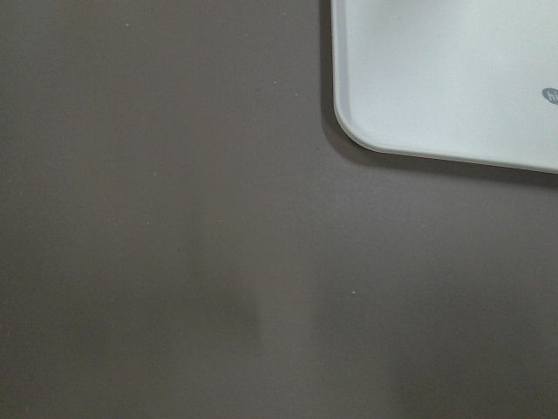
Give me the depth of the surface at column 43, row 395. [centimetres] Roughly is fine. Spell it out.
twenty centimetres
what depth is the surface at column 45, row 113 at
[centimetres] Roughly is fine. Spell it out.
twenty-five centimetres
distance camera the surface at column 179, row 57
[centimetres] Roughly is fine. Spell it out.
twenty-nine centimetres
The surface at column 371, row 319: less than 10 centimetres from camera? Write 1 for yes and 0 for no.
0
